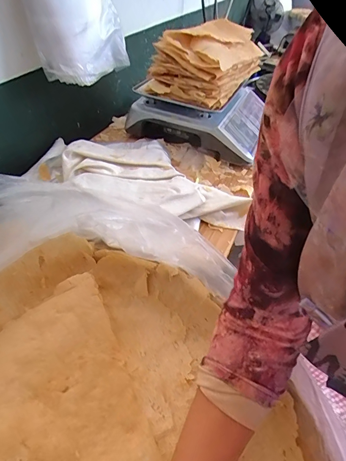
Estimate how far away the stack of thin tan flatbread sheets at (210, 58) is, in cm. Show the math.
Edges: (148, 69), (259, 69)
Real size ≈ 28.2 cm
Size in the image = 259 − 148 = 111 px
Focal length ≈ 330 px
Distance from the camera = focal length × real size ÷ size in the image = 330 × 28.2 ÷ 111 = 83.8 cm
